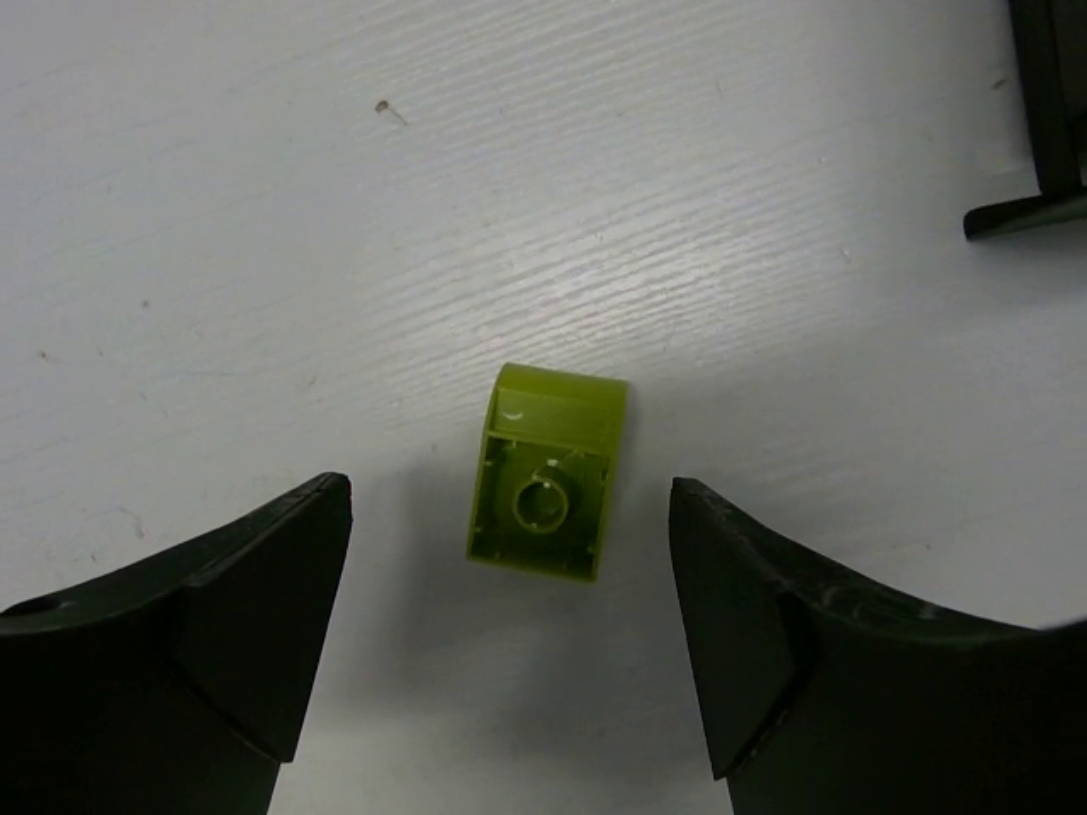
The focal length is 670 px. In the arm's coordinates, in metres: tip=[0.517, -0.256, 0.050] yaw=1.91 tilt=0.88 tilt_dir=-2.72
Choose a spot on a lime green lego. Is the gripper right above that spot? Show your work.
Lime green lego: at (552, 432)
Going straight down, the gripper lands at: (513, 484)
Error right in the picture ≈ 0.010 m
Error up in the picture ≈ 0.012 m
Picture right, in the arm's axes = (cos(yaw), sin(yaw)) = (cos(1.91), sin(1.91)) = (-0.333, 0.943)
Picture up, in the arm's axes = (-sin(yaw), cos(yaw)) = (-0.943, -0.333)
Move = error right × picture right + error up × picture up = 0.010 × (-0.333, 0.943) + 0.012 × (-0.943, -0.333) = (-0.015, 0.005) m
Goal = tip + move = (0.517, -0.256) + (-0.015, 0.005) = (0.502, -0.251) m
Length of the move = √((-0.015)² + 0.005²) = 0.016 m
Lined up (within 0.02 m)? 0.016 < 0.02, so yes
